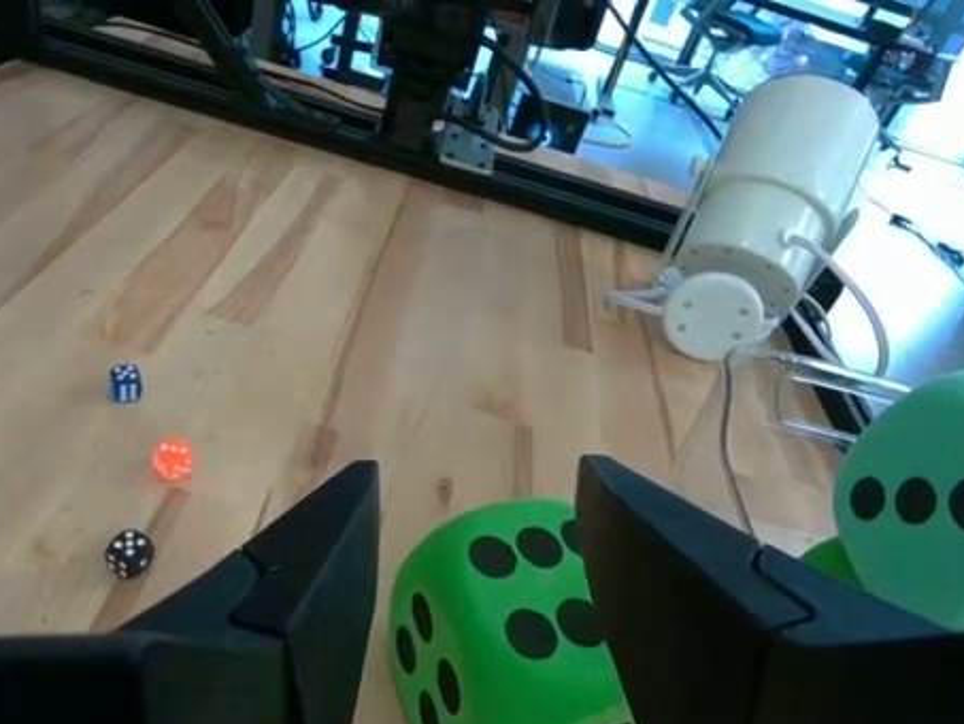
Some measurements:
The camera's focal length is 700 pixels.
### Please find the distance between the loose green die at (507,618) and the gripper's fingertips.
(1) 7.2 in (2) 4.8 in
2

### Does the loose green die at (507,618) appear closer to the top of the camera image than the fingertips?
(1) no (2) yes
1

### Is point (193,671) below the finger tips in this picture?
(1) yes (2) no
1

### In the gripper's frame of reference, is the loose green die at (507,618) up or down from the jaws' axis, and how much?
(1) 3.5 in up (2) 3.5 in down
2

